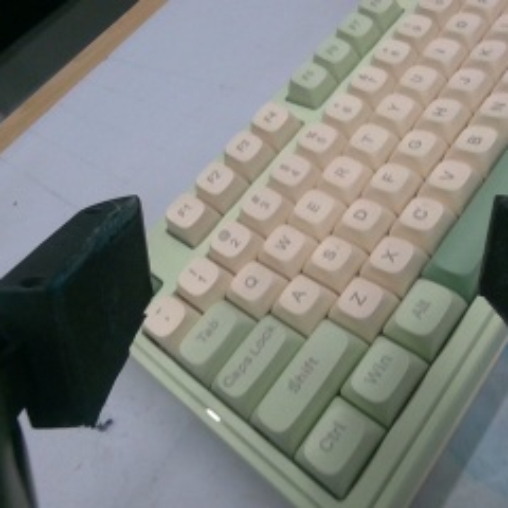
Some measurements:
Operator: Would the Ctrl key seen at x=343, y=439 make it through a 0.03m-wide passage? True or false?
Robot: True.
